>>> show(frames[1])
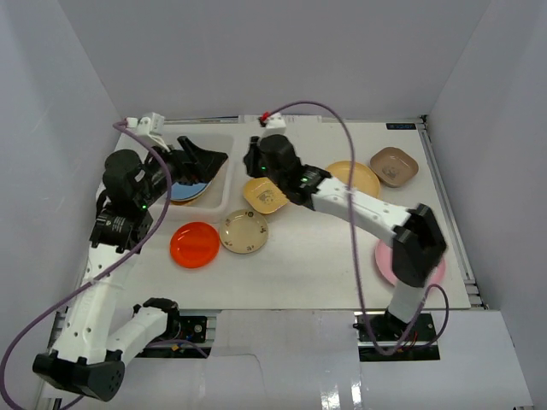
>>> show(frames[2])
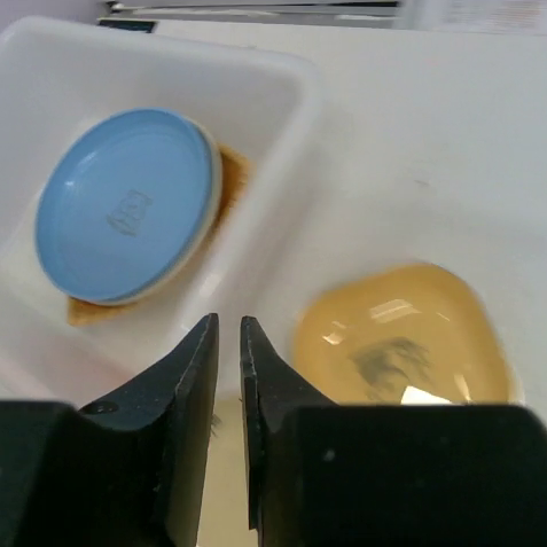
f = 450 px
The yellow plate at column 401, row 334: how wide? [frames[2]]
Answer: 9.4 cm.
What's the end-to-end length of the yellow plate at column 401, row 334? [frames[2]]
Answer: 14.1 cm.
